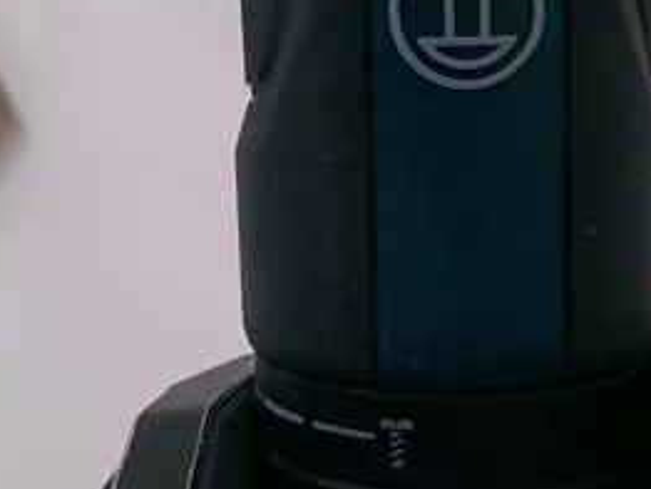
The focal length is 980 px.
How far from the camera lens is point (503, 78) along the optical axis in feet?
0.235

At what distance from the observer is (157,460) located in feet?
0.250

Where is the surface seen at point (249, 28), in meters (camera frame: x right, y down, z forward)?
(-0.006, -0.017, 0.080)

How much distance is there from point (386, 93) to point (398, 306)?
16 millimetres

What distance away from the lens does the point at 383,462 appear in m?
0.078

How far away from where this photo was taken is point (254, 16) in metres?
0.079

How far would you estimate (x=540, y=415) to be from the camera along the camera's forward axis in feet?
0.248

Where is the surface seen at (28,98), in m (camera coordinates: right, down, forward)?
(-0.055, -0.027, 0.188)

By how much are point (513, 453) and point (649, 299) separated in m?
0.017

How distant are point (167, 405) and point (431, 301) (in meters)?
0.026

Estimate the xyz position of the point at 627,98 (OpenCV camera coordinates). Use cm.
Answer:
(2.3, -1.1, 7.4)

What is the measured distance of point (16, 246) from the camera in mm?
194

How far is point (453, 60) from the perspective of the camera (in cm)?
7.2

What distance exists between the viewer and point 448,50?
0.072 metres

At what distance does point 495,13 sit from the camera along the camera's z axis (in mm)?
71
